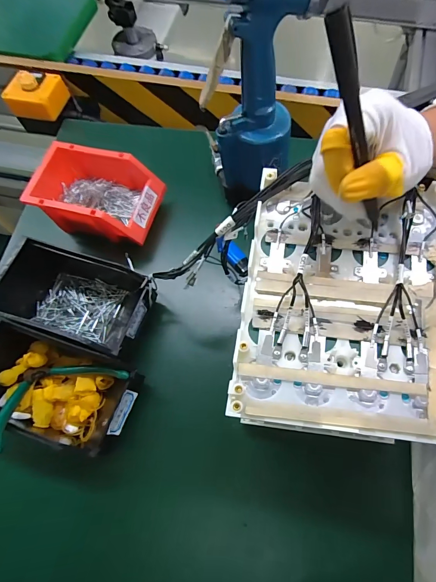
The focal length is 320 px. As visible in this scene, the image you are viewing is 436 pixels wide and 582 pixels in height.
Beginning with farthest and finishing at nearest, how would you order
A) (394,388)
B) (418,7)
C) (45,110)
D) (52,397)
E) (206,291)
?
(418,7), (45,110), (206,291), (52,397), (394,388)

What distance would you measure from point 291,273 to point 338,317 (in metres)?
0.06

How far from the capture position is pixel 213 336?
43.4cm

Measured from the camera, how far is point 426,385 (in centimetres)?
22.0

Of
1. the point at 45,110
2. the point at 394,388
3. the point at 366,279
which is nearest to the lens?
the point at 394,388

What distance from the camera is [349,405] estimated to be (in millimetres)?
227

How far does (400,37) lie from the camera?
0.86m

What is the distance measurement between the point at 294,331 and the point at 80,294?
336 millimetres

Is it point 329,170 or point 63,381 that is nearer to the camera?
point 329,170

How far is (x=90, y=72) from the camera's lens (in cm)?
66.6

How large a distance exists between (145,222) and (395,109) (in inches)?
13.73

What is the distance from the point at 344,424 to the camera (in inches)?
8.56

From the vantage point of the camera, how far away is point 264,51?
0.35 meters

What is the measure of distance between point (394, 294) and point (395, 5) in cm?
91.0

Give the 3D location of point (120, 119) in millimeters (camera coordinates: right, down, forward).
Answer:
(-184, -331, 721)

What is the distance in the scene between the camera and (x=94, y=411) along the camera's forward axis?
385 mm

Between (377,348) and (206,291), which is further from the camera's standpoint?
(206,291)

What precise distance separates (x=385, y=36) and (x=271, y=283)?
0.95m

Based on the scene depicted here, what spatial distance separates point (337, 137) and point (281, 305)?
0.13 metres

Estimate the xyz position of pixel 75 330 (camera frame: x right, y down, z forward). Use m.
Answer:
(-0.187, 0.062, 0.454)

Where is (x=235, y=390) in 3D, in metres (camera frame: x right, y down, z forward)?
(0.015, 0.079, 0.233)

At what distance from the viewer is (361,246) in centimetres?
28.5

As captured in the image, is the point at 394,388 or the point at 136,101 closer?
the point at 394,388
